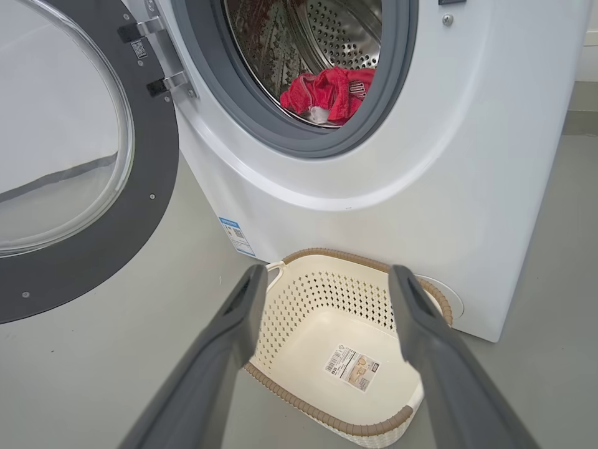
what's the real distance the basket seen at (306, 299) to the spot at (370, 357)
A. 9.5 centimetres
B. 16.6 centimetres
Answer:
B. 16.6 centimetres
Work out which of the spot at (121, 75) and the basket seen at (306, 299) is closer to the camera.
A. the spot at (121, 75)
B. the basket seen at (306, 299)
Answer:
A. the spot at (121, 75)
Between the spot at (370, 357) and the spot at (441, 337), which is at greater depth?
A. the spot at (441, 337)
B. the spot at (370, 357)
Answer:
B. the spot at (370, 357)
